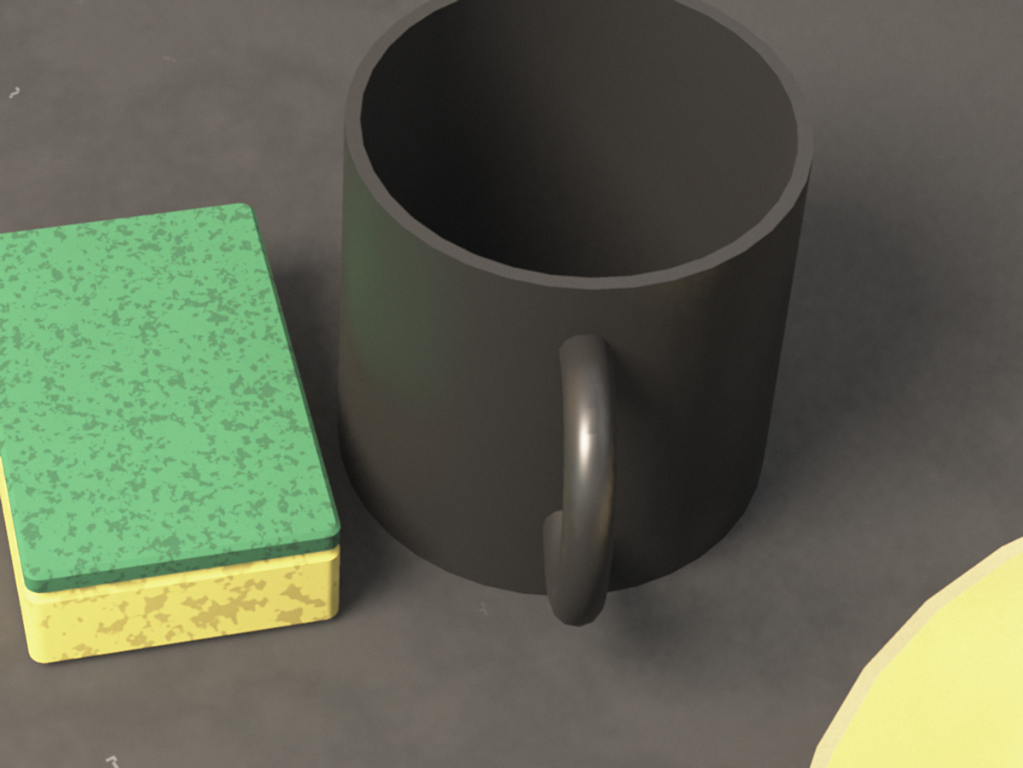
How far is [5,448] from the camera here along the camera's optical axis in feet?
2.137

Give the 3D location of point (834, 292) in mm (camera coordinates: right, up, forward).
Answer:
(72, 20, 734)

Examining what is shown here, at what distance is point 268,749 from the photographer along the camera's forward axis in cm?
63.9

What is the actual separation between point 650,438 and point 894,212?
0.452 feet

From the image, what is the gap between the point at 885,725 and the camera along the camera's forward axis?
604 millimetres

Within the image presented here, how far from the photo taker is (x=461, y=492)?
0.653 m

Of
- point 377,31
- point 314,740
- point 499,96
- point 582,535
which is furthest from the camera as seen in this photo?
point 377,31

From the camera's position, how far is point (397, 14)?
2.596 feet

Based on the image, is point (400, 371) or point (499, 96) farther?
point (499, 96)

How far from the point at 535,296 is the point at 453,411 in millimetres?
40

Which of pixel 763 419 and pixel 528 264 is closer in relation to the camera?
pixel 763 419

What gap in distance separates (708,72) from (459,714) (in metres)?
0.139

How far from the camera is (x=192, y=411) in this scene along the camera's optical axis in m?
0.661

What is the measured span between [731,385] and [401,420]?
0.215ft

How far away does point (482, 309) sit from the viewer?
615 mm

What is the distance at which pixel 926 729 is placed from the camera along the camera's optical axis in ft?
2.012

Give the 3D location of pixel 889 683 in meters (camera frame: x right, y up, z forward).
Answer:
(0.069, -0.055, 0.605)
